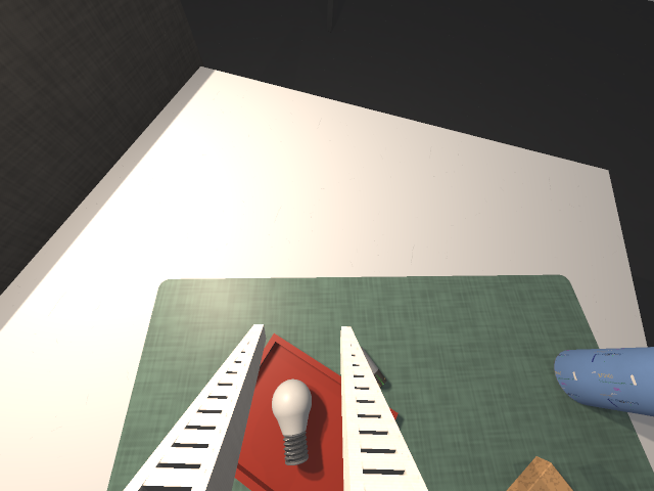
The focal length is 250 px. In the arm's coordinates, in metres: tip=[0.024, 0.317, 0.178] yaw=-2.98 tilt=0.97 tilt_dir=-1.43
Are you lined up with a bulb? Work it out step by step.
Bulb: at (292, 418)
Going straight down, the gripper lands at: (309, 349)
Offset right in the picture ≈ -0.013 m
Offset up in the picture ≈ -0.070 m
Picture right, in the arm's axes = (cos(yaw), sin(yaw)) = (cos(-2.98), sin(-2.98)) = (-0.987, -0.161)
Picture up, in the arm's axes = (-sin(yaw), cos(yaw)) = (0.161, -0.987)
Move = offset right × picture right + offset up × picture up = -0.013 × (-0.987, -0.161) + (-0.070) × (0.161, -0.987) = (0.002, 0.071) m
New position = tip + move = (0.024, 0.317) + (0.002, 0.071) = (0.026, 0.388) m
Length of the move = √(0.002² + 0.071²) = 0.071 m
Lined up (within 0.02 m)? 0.071 ≥ 0.02, so no
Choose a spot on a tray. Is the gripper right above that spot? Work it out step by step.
Tray: at (267, 434)
Going straight down, the gripper lands at: (309, 349)
Offset right in the picture ≈ -0.045 m
Offset up in the picture ≈ -0.093 m
Picture right, in the arm's axes = (cos(yaw), sin(yaw)) = (cos(-2.98), sin(-2.98)) = (-0.987, -0.161)
Picture up, in the arm's axes = (-sin(yaw), cos(yaw)) = (0.161, -0.987)
Move = offset right × picture right + offset up × picture up = -0.045 × (-0.987, -0.161) + (-0.093) × (0.161, -0.987) = (0.029, 0.099) m
New position = tip + move = (0.024, 0.317) + (0.029, 0.099) = (0.053, 0.416) m
Length of the move = √(0.029² + 0.099²) = 0.103 m
Lined up (within 0.02 m)? 0.103 ≥ 0.02, so no
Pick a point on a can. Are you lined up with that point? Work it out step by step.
Can: at (609, 377)
Going straight down, the gripper lands at: (309, 349)
Offset right in the picture ≈ 0.330 m
Offset up in the picture ≈ -0.019 m
Picture right, in the arm's axes = (cos(yaw), sin(yaw)) = (cos(-2.98), sin(-2.98)) = (-0.987, -0.161)
Picture up, in the arm's axes = (-sin(yaw), cos(yaw)) = (0.161, -0.987)
Move = offset right × picture right + offset up × picture up = 0.330 × (-0.987, -0.161) + (-0.019) × (0.161, -0.987) = (-0.329, -0.034) m
New position = tip + move = (0.024, 0.317) + (-0.329, -0.034) = (-0.305, 0.283) m
Length of the move = √((-0.329)² + (-0.034)²) = 0.331 m
Lined up (within 0.02 m)? 0.331 ≥ 0.02, so no
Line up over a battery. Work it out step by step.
Battery: at (375, 369)
Going straight down, the gripper lands at: (309, 349)
Offset right in the picture ≈ 0.085 m
Offset up in the picture ≈ -0.021 m
Picture right, in the arm's axes = (cos(yaw), sin(yaw)) = (cos(-2.98), sin(-2.98)) = (-0.987, -0.161)
Picture up, in the arm's axes = (-sin(yaw), cos(yaw)) = (0.161, -0.987)
Move = offset right × picture right + offset up × picture up = 0.085 × (-0.987, -0.161) + (-0.021) × (0.161, -0.987) = (-0.087, 0.007) m
New position = tip + move = (0.024, 0.317) + (-0.087, 0.007) = (-0.063, 0.324) m
Length of the move = √((-0.087)² + 0.007²) = 0.087 m
Lined up to begin with (within 0.02 m)? 0.087 ≥ 0.02, so no
